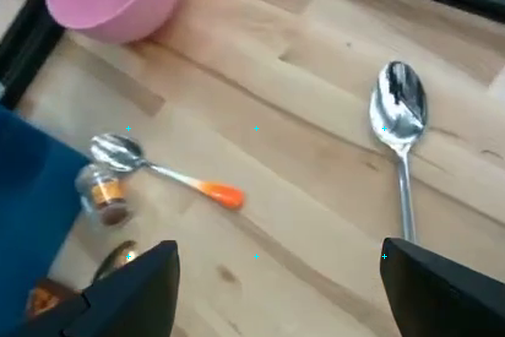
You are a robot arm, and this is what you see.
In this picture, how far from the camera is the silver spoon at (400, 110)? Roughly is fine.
Around 29 cm

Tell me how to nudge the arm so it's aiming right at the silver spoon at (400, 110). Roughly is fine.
Right: 10 cm; up: 1 cm

